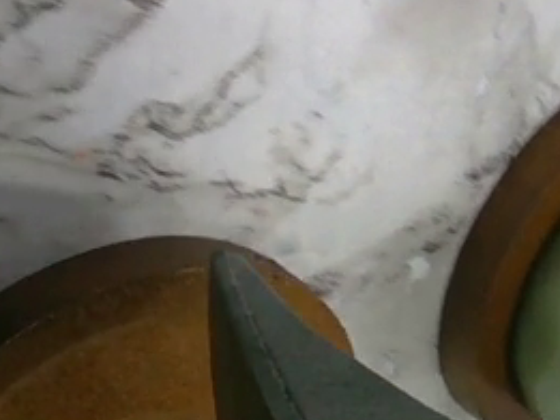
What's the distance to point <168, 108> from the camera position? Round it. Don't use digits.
Sixteen centimetres.

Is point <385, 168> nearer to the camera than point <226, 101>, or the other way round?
Point <226, 101>.

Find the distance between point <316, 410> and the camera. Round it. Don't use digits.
Nine centimetres.

